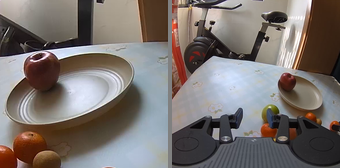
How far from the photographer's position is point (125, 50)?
441 mm

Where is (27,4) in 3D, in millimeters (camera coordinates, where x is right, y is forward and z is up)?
(-351, 1220, 498)

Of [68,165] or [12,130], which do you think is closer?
[68,165]

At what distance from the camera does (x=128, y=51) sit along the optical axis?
43.4 centimetres

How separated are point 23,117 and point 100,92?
11.6 cm

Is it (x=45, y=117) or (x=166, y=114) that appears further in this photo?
(x=45, y=117)

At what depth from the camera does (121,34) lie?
1.14 meters

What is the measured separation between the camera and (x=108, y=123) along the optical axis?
0.25m

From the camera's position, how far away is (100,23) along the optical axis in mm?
1152

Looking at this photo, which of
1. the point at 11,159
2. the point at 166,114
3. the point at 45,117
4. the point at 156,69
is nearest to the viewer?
the point at 11,159

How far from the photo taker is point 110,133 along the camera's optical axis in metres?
0.23

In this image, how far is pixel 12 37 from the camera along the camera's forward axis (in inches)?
39.75

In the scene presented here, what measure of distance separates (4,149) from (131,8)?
1015mm

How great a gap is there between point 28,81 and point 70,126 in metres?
0.14

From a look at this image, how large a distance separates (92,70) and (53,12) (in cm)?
94.5

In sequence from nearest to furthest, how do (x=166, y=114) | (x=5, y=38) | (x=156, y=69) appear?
(x=166, y=114) → (x=156, y=69) → (x=5, y=38)

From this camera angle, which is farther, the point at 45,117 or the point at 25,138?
the point at 45,117

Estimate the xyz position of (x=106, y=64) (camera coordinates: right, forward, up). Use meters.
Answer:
(0.037, 0.360, 0.034)

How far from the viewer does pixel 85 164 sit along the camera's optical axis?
205mm

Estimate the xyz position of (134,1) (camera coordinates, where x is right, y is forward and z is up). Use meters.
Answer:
(0.239, 1.030, 0.437)

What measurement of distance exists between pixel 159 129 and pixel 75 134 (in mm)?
98

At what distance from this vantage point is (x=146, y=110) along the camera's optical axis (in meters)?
0.25

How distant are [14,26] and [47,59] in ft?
2.50
